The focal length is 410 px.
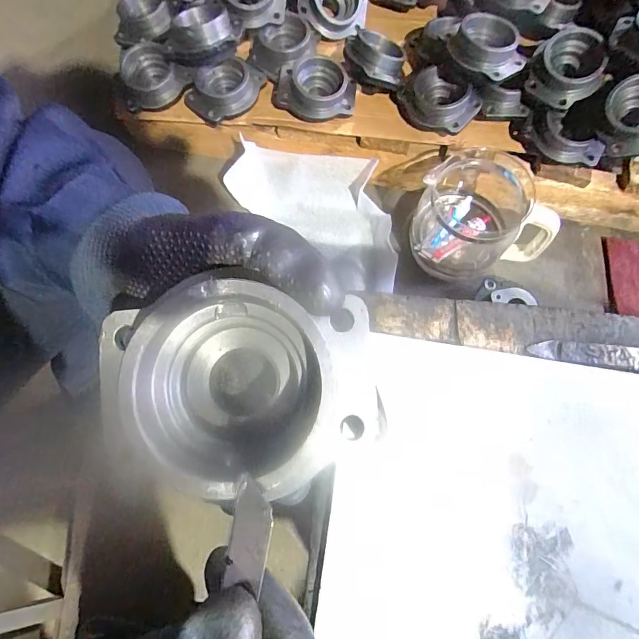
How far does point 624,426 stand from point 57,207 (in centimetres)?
45.4

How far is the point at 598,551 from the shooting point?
1.101 ft

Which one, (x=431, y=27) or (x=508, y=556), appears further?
(x=431, y=27)

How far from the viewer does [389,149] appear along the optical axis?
0.673m

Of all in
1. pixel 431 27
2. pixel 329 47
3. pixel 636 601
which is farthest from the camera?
pixel 329 47

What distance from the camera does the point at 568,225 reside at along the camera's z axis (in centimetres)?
72.2

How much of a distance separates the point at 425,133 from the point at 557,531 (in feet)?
1.834

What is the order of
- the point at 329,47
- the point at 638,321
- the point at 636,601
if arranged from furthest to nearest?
the point at 329,47 → the point at 638,321 → the point at 636,601

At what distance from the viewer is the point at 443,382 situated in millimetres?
372

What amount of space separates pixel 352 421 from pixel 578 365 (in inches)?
11.64

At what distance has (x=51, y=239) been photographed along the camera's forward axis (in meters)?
0.212

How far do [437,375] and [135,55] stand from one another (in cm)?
65.3

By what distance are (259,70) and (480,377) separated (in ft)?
1.916

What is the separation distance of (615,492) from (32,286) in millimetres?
459

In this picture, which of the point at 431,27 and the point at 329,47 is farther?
the point at 329,47

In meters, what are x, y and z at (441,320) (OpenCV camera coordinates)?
(0.121, 0.001, 0.407)

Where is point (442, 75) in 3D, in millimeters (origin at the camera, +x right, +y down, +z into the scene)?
(189, -374, 633)

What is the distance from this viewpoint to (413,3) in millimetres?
698

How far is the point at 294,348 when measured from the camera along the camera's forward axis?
0.186 m

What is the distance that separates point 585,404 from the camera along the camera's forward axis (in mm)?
368

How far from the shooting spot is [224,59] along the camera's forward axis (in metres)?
0.625

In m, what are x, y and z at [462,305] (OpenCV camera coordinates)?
(0.142, -0.014, 0.410)

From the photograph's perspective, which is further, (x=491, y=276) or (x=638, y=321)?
(x=491, y=276)
